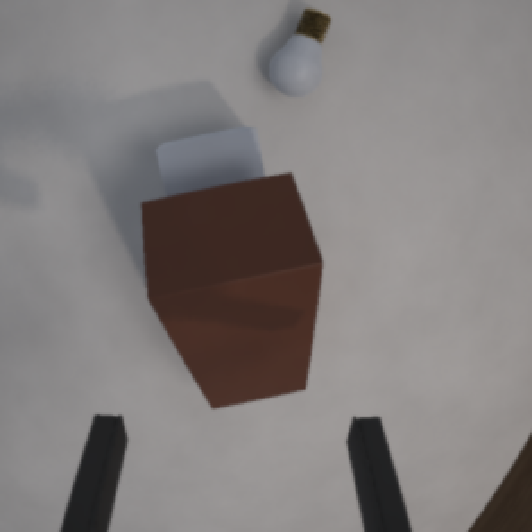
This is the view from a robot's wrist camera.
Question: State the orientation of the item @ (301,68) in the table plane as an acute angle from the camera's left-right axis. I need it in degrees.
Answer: ~69 degrees

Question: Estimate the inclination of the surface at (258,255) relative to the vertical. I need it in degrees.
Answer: ~37 degrees

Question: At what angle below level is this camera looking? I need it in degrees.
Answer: ~69 degrees

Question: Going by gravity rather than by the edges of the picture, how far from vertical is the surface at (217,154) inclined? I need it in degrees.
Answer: ~90 degrees

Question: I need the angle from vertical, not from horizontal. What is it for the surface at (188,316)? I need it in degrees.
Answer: ~53 degrees

